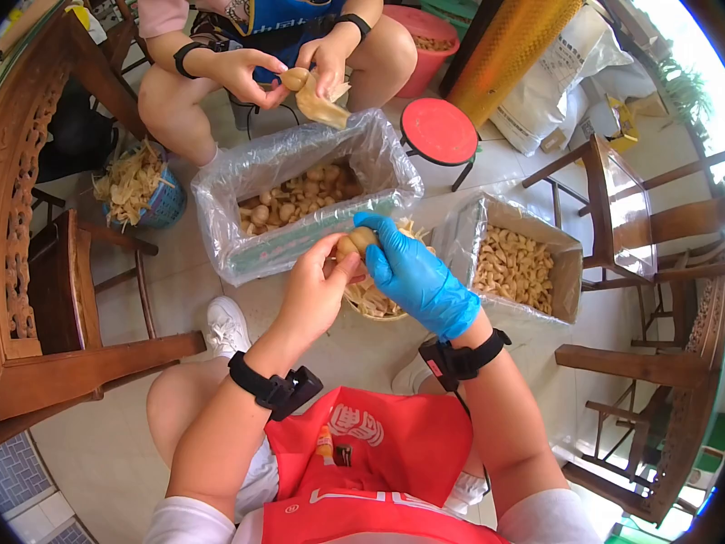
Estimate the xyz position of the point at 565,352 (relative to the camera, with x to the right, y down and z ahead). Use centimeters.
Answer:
(71.9, 28.1, 75.4)

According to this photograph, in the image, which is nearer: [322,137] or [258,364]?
[258,364]

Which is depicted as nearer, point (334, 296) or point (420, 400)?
point (334, 296)

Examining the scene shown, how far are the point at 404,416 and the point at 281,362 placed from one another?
0.269m

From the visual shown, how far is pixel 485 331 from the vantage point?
27.0cm

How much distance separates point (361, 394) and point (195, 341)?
49.6 centimetres

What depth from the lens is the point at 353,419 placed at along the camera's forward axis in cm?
53.3

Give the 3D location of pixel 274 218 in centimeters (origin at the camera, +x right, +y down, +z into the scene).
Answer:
(-24.1, -14.8, 73.2)

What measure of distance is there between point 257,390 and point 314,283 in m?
0.117

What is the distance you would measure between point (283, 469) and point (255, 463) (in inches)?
1.73

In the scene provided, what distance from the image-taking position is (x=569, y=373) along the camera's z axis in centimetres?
83.9

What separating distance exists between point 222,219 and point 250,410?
1.301ft

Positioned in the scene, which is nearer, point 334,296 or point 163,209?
point 334,296

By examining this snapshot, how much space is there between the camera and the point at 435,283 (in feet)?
0.907

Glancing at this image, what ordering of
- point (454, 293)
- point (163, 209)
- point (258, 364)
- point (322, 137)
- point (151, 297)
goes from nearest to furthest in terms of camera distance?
point (258, 364) → point (454, 293) → point (322, 137) → point (163, 209) → point (151, 297)

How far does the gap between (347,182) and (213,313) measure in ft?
1.771

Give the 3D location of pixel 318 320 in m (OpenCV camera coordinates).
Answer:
(-0.040, 0.044, 0.248)

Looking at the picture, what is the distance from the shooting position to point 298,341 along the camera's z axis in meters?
0.239

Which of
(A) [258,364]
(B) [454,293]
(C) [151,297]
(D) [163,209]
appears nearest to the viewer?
(A) [258,364]

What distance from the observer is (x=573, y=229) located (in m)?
0.933

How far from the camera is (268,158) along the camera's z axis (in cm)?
51.4

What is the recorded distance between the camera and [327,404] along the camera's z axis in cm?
52.1

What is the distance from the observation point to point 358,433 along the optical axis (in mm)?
475
